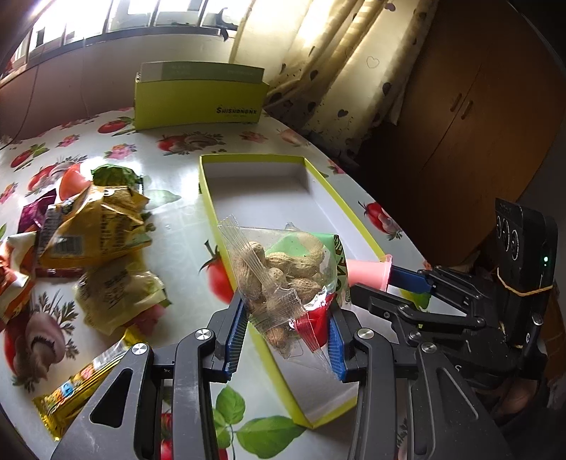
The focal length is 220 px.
Operator: Range to the surface at (289, 368) (inches)?
Robot: 5.7
Operator: Range to the surface at (334, 168) (inches)?
Robot: 15.0
Operator: Range to the surface at (253, 402) (inches)?
Robot: 4.8
Operator: Range to the surface at (301, 260) (inches)?
Robot: 4.1
Operator: Range to the surface at (143, 190) (inches)?
Robot: 8.5
Operator: Range to the surface at (299, 246) (inches)?
Robot: 4.2
Operator: Estimate the camera's range to the surface at (127, 145). Answer in inches.
Robot: 10.4
Operator: how far the surface at (289, 368) from the surface at (334, 168)
Answer in inches.
Robot: 13.5
